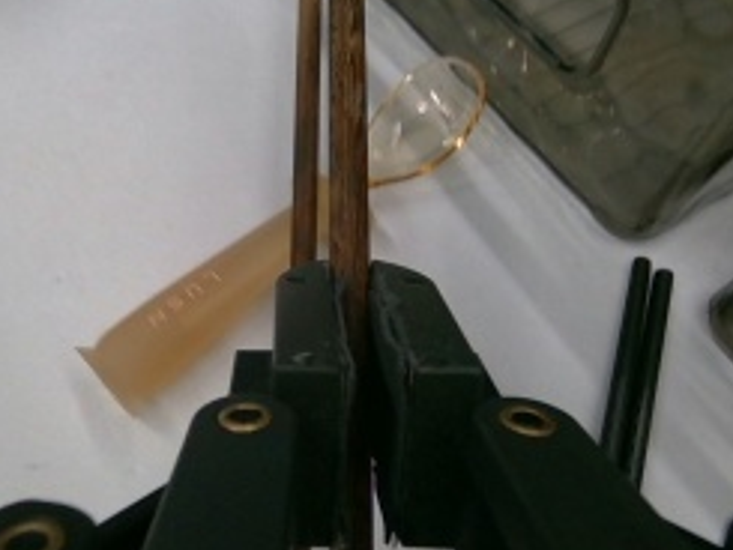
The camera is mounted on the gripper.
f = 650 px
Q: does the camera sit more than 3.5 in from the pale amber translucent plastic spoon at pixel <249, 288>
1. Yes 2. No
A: 1
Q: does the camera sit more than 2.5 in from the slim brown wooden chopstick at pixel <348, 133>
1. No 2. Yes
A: 2
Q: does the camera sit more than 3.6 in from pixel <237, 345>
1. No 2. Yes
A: 2
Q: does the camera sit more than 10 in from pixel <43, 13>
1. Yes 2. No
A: 2
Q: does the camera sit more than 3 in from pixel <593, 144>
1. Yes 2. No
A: 1
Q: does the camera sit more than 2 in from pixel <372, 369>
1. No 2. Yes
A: 2
